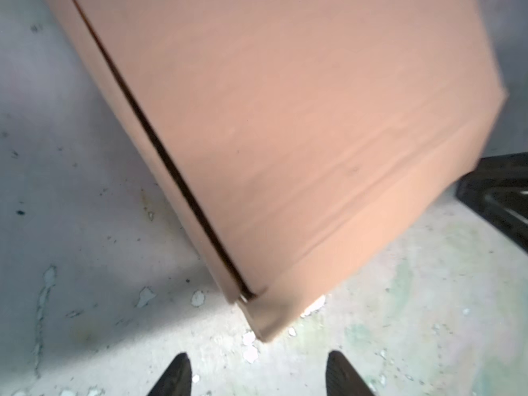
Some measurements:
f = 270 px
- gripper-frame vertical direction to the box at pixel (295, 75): Up
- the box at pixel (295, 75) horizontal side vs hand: Right
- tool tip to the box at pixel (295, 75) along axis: 0.043 m
